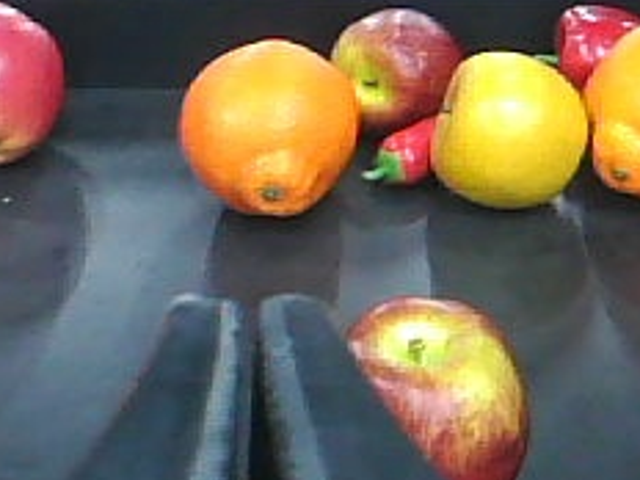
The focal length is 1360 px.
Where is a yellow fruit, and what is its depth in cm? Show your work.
Location: (511, 131)
Edges: (487, 206), (536, 60)
Size in pixels = sqrt((536 - 487)^2 + (206 - 60)^2) = 154 px
Physical size ≈ 8.0 cm
Distance from the camera = focal length * physical size / size in pixels = 1360 * 8.0 / 154 = 70.6 cm
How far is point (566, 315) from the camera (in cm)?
63.6
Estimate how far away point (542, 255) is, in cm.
68.6
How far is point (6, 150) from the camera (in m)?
0.785
